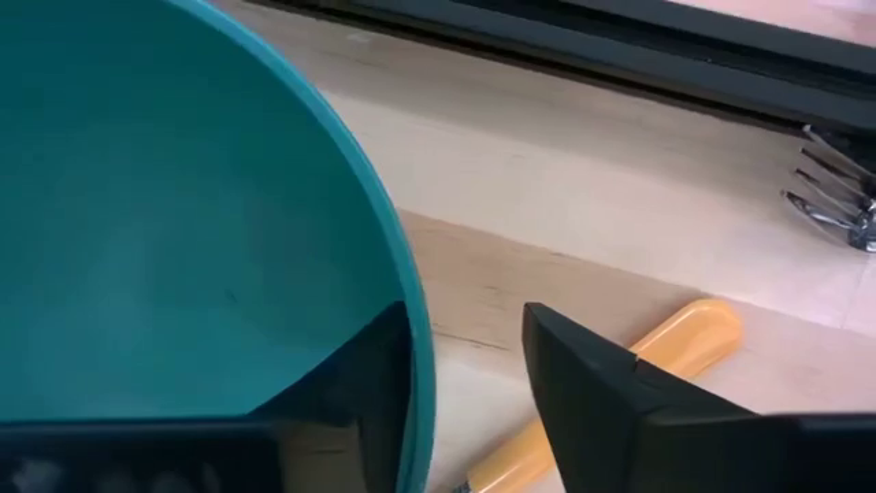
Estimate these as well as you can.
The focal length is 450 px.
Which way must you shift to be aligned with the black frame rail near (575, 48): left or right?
Right.

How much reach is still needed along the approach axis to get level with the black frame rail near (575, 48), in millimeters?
43 millimetres.

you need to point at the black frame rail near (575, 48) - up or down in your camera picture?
Up.

